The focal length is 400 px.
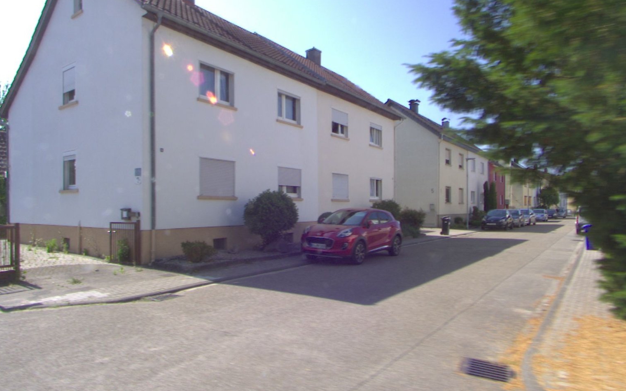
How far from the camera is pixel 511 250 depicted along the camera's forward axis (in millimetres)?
15904

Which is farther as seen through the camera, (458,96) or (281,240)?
(281,240)

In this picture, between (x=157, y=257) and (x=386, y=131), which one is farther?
(x=386, y=131)

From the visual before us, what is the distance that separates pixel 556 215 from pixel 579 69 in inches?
2644

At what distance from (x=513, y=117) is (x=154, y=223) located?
29.9 feet

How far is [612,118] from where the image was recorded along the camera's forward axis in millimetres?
2933

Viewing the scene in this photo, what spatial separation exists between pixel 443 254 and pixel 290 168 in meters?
6.30

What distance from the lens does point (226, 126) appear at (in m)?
12.9

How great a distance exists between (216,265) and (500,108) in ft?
25.7

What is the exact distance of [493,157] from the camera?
4.31 metres

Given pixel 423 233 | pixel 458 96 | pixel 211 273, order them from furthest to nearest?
pixel 423 233 > pixel 211 273 > pixel 458 96

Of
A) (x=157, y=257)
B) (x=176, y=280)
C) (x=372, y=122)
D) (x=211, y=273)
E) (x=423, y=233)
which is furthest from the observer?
(x=423, y=233)

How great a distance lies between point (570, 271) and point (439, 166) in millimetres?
19771

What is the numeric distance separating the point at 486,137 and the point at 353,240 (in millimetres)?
7121

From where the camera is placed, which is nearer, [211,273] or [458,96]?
[458,96]

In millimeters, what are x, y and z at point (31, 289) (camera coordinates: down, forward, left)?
(1735, 7411, 5371)

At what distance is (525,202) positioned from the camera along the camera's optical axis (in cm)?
6415

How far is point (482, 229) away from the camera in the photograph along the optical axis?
3022cm

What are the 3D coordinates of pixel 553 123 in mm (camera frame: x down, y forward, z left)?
(-568, 3466, -1979)

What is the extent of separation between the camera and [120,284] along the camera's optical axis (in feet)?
26.2

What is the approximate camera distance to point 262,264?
11122 mm

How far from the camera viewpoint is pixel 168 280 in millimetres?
8569

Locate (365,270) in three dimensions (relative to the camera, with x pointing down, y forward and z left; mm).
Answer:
(1884, 10561, -1347)
